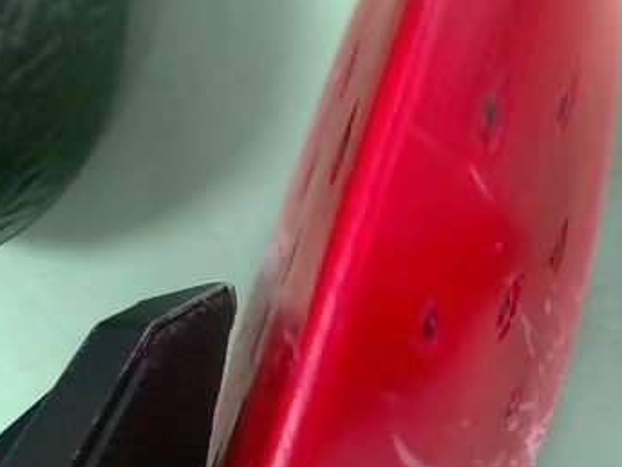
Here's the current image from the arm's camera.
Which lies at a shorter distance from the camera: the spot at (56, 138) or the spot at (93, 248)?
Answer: the spot at (56, 138)
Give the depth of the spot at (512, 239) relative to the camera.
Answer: approximately 7.2cm
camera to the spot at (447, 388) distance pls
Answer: approximately 7.2cm
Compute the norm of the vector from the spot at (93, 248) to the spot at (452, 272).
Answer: approximately 7.3cm
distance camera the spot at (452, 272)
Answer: approximately 6.6cm
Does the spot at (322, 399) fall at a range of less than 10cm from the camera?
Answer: yes
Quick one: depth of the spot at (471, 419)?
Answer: approximately 7.6cm
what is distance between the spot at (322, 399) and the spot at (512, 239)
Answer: approximately 2.6cm
